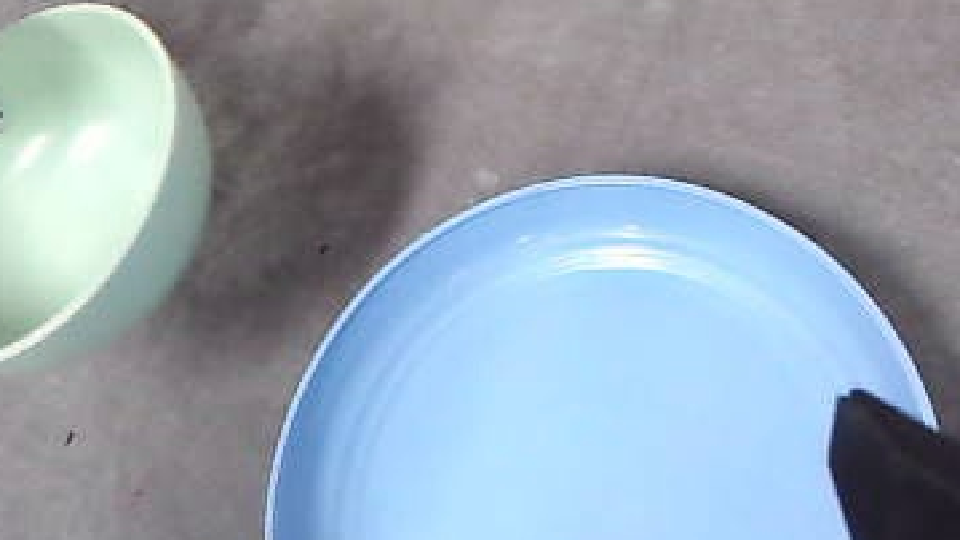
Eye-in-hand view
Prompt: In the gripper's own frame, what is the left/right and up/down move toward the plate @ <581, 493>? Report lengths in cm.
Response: 5.8 right; 15.7 down

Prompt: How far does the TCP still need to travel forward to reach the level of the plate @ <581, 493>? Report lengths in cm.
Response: 19.6

